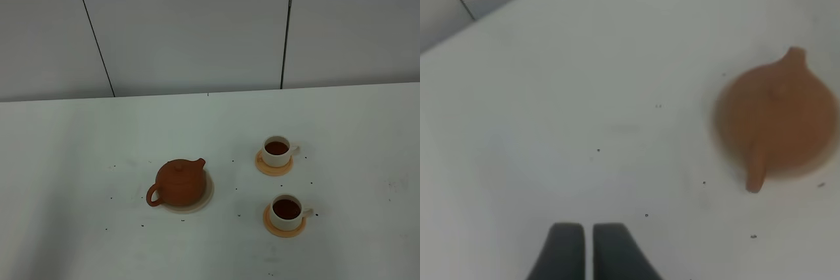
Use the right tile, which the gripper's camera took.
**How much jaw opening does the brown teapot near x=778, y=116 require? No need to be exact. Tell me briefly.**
The brown teapot near x=778, y=116: about 100 millimetres.

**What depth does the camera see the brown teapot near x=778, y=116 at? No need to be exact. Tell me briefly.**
It's 499 millimetres away.

